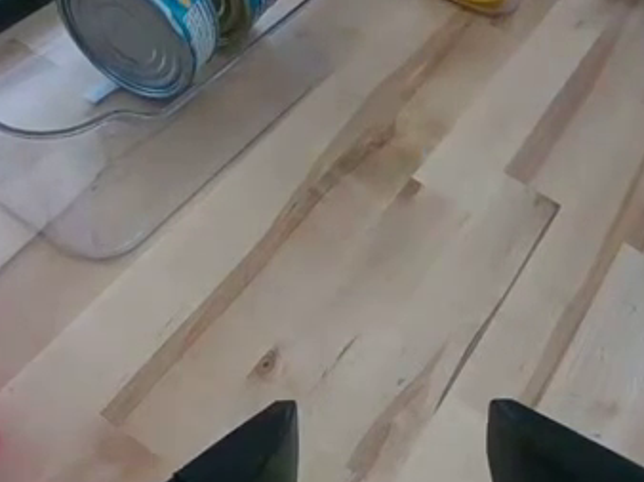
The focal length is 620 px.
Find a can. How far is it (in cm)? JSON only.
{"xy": [138, 14], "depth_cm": 32.4}
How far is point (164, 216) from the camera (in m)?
0.347
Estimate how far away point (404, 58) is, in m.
0.436
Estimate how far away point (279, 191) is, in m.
0.366
